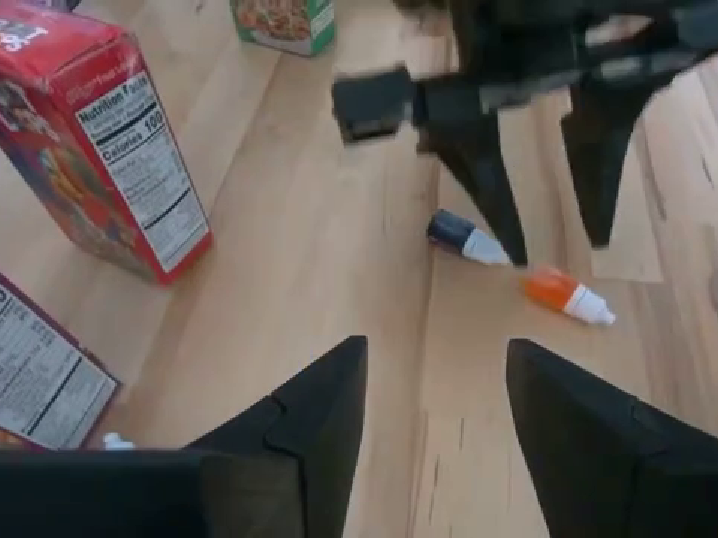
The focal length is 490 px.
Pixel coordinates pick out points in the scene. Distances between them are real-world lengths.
Judging from the image, how far is the spot at pixel (552, 329) from the spot at pixel (252, 434)? Answer in a sentence.
The spot at pixel (552, 329) and the spot at pixel (252, 434) sit about 0.222 meters from each other.
From the camera's point of view, is the spot at pixel (139, 196) or the spot at pixel (9, 369) farther away? Answer in a sentence.
Depth comparison of the spot at pixel (9, 369) and the spot at pixel (139, 196): the farther is the spot at pixel (139, 196).
camera to the spot at pixel (540, 351) distance pls
Answer in a sentence.
The z-distance from the camera to the spot at pixel (540, 351) is 0.092 meters.
camera to the spot at pixel (269, 151) longer than camera to the spot at pixel (552, 329)?
Yes.
Guess how far the spot at pixel (252, 434) is from the lens. Answer in a sentence.
The estimated depth of the spot at pixel (252, 434) from the camera is 0.064 meters.
In this picture, how far from the camera is the spot at pixel (633, 165)? Answer in a sentence.
The camera depth at the spot at pixel (633, 165) is 0.321 meters.
Using depth, how far is the spot at pixel (269, 151) from the spot at pixel (633, 165)? Answer in a sentence.
The segment joining the spot at pixel (269, 151) and the spot at pixel (633, 165) has a length of 0.252 meters.
